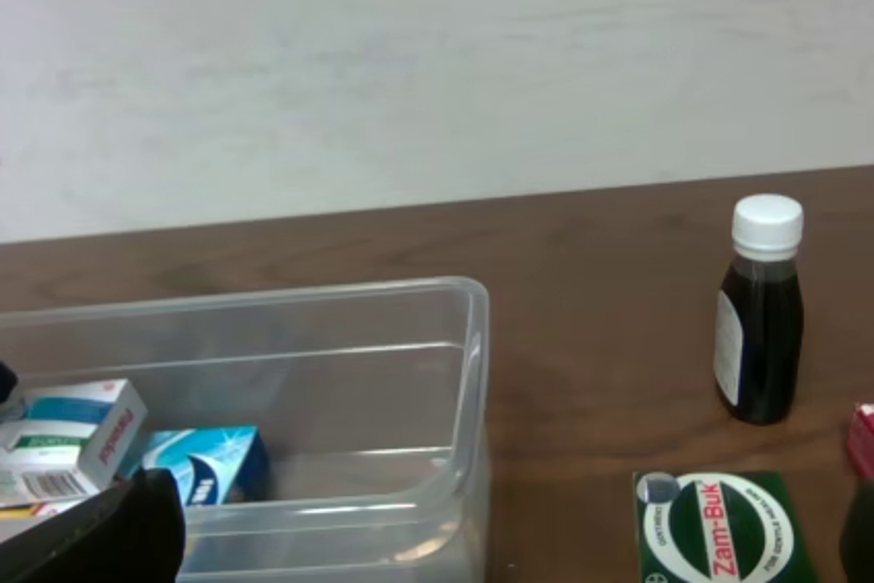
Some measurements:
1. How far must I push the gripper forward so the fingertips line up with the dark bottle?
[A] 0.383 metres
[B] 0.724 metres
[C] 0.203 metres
[C] 0.203 metres
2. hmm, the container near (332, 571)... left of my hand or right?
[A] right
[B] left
[B] left
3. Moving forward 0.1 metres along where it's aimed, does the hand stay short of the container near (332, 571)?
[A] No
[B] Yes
[A] No
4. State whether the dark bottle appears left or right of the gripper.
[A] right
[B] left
[A] right
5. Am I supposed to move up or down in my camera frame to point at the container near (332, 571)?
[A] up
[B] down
[B] down
